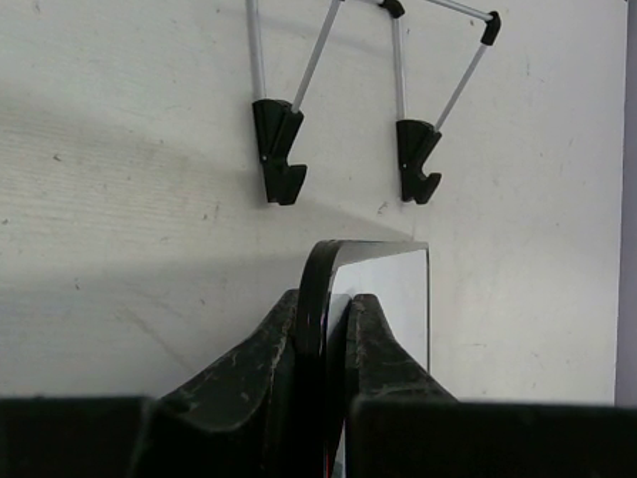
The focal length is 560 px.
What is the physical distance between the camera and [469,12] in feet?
1.247

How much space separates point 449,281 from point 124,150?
326mm

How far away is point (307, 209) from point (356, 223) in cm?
5.3

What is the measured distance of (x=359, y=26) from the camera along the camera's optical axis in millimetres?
459

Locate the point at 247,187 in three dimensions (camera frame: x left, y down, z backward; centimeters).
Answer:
(4.9, -3.5, -39.2)

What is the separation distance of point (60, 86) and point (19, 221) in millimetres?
78

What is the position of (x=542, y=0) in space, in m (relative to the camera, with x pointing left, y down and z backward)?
(-0.267, -0.284, -0.651)

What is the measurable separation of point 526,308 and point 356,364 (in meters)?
0.583

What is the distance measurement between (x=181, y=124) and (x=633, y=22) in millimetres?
811

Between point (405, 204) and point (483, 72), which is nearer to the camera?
point (405, 204)

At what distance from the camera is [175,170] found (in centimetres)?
35.8

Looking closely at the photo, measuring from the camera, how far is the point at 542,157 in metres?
0.649

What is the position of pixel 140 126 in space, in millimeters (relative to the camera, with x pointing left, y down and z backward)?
(107, -68, -344)

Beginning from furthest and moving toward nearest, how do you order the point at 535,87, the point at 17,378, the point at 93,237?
1. the point at 535,87
2. the point at 93,237
3. the point at 17,378

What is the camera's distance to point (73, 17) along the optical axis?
12.59 inches

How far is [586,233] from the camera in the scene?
2.375 feet

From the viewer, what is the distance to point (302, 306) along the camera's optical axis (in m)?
0.120

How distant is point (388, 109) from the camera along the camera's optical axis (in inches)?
18.93

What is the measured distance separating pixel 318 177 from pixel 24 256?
0.210m

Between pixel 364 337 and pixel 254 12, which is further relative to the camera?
pixel 254 12

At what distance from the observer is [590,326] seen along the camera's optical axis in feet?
2.390

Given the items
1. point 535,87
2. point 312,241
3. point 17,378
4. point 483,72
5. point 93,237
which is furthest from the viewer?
point 535,87

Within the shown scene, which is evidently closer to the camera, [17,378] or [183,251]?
[17,378]
